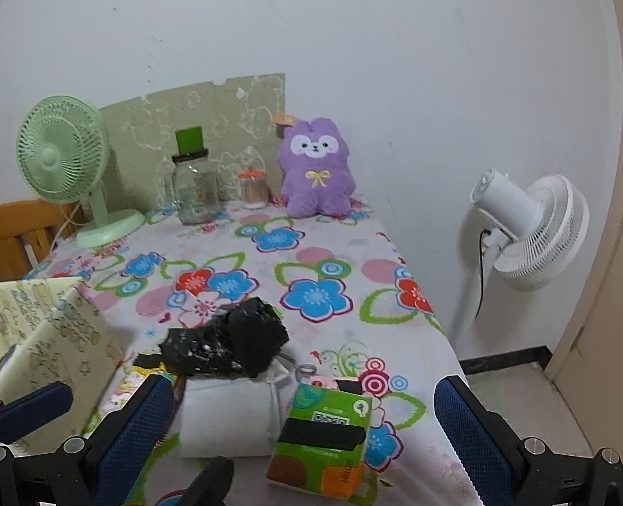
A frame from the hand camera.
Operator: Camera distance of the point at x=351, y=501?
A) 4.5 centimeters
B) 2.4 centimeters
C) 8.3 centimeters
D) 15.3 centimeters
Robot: D
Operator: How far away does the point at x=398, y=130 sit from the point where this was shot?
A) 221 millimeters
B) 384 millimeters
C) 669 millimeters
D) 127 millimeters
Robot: C
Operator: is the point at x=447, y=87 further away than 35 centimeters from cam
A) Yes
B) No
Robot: A
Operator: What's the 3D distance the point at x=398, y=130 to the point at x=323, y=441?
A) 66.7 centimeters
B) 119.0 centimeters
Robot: A
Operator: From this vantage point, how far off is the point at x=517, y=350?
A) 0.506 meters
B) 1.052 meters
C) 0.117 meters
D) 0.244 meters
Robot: B
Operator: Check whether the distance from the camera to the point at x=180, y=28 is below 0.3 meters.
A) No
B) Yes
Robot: A
